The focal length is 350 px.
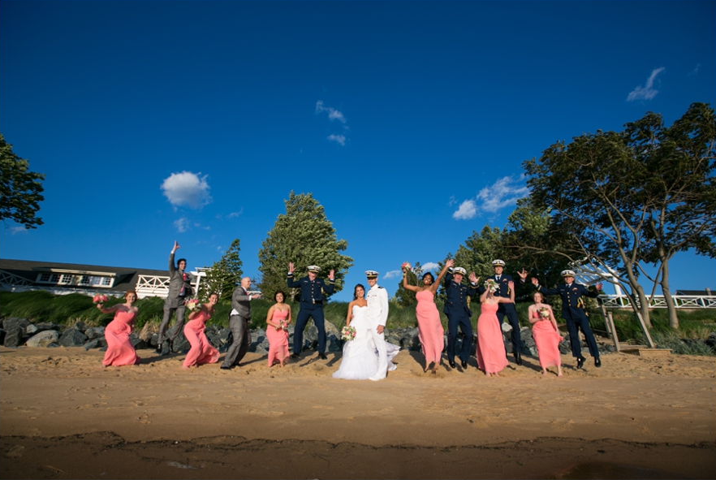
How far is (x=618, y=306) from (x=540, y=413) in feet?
78.7

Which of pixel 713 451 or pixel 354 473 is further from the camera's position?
pixel 713 451

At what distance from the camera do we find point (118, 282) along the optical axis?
1375 inches

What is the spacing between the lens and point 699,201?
56.9 feet

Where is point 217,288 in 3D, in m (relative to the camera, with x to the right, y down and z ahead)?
(-9.40, 3.27, 23.51)

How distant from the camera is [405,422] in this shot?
11.9 feet

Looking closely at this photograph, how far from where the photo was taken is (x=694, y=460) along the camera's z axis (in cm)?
271

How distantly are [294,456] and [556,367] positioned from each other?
25.1ft

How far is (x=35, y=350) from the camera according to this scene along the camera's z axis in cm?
955

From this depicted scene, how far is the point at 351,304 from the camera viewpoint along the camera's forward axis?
7.83 meters

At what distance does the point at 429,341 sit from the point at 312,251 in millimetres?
22583

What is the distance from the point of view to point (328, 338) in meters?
12.1

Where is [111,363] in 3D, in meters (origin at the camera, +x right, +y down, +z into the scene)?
(-5.16, 2.59, 7.38)

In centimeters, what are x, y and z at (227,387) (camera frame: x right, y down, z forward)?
(-199, 227, 539)

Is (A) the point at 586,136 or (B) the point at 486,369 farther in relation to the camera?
(A) the point at 586,136

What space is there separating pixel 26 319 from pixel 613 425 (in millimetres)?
16500

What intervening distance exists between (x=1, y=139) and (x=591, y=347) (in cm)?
2827

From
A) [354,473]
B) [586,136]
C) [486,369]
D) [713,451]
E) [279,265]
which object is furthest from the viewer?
[279,265]

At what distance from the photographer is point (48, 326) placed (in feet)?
38.7

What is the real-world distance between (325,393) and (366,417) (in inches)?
55.9

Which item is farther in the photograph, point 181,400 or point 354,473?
point 181,400

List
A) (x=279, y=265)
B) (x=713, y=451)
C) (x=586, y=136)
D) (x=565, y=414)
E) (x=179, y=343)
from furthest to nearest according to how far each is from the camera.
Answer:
(x=279, y=265) > (x=586, y=136) > (x=179, y=343) > (x=565, y=414) > (x=713, y=451)

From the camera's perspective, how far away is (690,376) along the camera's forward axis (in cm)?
732
